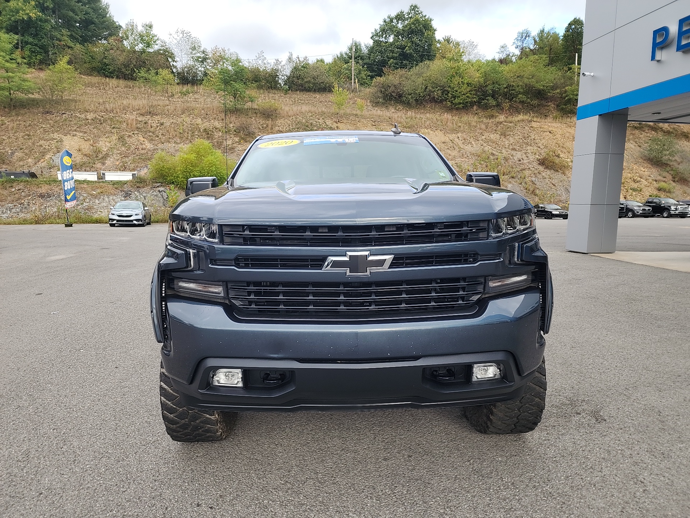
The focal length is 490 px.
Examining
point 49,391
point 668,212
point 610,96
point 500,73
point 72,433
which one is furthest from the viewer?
point 500,73

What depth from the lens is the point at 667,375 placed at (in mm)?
3713

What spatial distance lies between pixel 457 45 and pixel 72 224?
70573 mm

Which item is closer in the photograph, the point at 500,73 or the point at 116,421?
the point at 116,421

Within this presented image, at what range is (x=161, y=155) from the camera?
37344 millimetres

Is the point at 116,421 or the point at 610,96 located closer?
the point at 116,421

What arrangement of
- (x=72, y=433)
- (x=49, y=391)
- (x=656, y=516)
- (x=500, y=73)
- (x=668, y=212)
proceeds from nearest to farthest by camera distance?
(x=656, y=516) → (x=72, y=433) → (x=49, y=391) → (x=668, y=212) → (x=500, y=73)

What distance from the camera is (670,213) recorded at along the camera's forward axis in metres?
35.1

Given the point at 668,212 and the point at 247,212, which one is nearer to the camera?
the point at 247,212

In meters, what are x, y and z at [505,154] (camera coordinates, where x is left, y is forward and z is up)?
(-16.91, 51.25, 10.96)

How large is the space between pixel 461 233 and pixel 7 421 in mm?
2893

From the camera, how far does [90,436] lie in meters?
2.75

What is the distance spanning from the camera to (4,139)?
43875mm

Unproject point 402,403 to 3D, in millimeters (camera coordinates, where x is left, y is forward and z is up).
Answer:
(-249, 2102, -622)

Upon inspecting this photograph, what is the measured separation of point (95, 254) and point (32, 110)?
151ft

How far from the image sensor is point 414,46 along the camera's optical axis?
7975cm

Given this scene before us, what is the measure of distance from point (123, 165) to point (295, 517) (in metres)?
46.9

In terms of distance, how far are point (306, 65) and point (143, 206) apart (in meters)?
51.5

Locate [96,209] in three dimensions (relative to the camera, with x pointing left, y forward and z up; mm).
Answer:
(16908, 33094, 3386)

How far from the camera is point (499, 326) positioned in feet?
6.73

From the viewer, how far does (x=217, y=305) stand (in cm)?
210

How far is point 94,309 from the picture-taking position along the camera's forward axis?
235 inches

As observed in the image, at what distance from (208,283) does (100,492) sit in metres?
1.10
